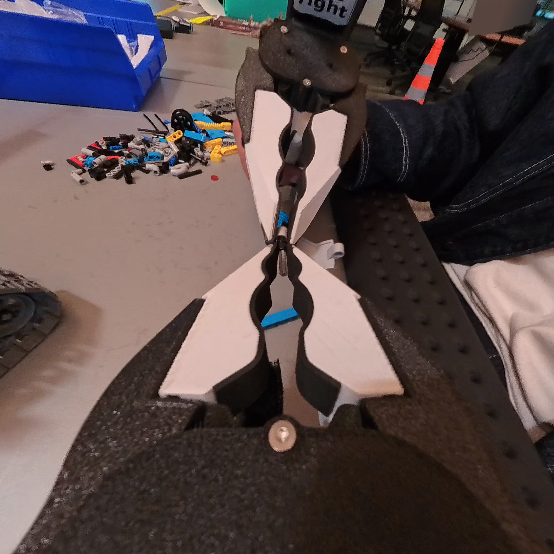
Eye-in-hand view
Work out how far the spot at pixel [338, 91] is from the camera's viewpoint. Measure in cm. around 17 cm
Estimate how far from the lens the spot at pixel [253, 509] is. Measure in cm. around 4 cm
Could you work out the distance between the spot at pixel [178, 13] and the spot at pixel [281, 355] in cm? around 137 cm
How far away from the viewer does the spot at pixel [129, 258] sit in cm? around 23 cm
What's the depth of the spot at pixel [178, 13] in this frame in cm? around 96 cm
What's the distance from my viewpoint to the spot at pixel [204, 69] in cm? around 58 cm
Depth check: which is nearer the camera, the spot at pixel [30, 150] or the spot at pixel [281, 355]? the spot at pixel [281, 355]
